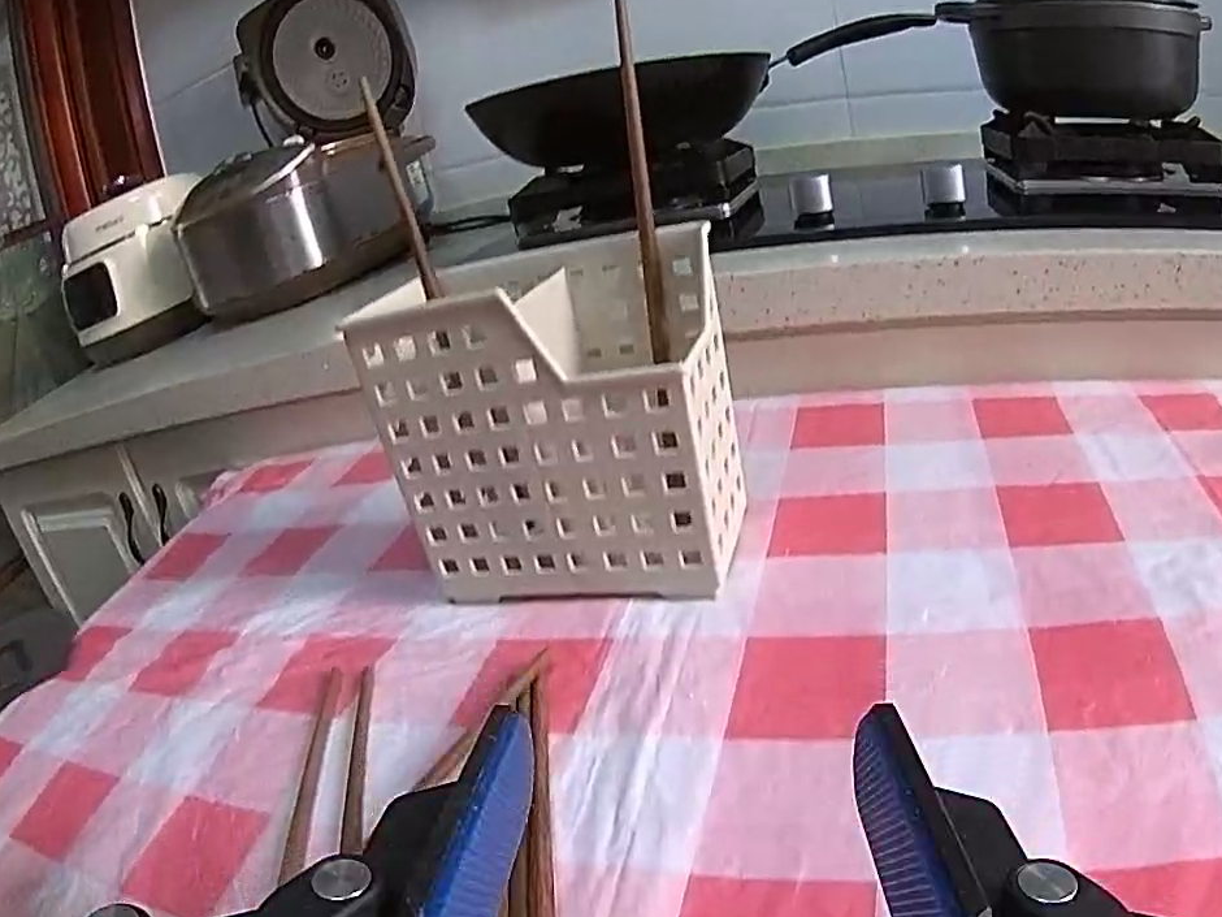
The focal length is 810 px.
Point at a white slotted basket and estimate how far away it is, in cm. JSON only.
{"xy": [551, 462], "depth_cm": 32.5}
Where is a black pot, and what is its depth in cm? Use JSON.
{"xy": [1078, 44], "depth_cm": 52.3}
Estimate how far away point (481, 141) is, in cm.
102.8
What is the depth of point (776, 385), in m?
0.529
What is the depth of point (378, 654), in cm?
35.6
